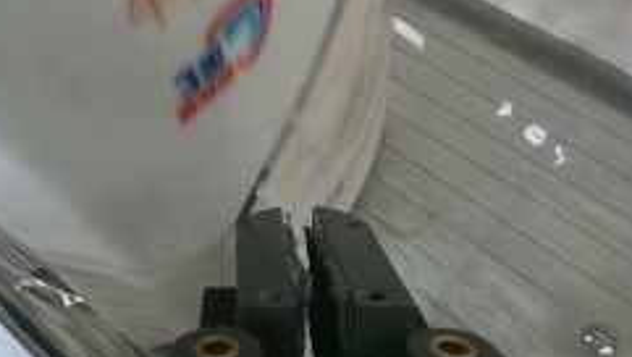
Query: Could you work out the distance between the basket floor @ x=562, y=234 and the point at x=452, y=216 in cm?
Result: 2.8 centimetres
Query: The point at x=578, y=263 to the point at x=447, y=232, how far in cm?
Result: 3.3 centimetres
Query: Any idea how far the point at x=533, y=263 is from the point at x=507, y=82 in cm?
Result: 5.6 centimetres
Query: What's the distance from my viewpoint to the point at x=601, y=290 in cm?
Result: 15.0 centimetres
